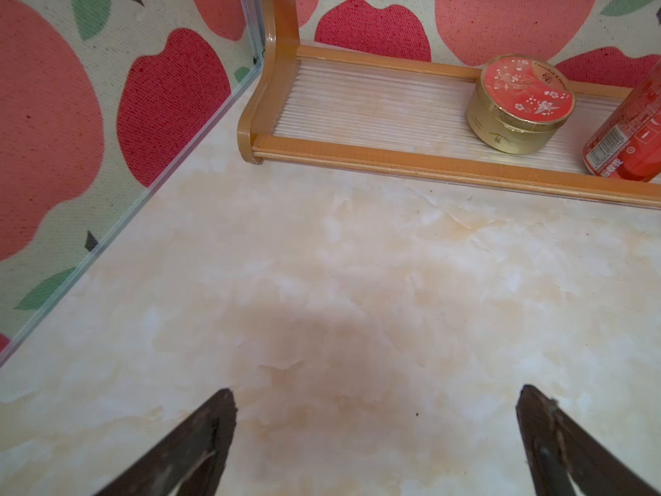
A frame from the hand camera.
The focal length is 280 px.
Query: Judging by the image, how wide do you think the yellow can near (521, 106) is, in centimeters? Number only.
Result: 8.8
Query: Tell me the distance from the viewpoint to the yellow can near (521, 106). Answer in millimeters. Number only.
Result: 268
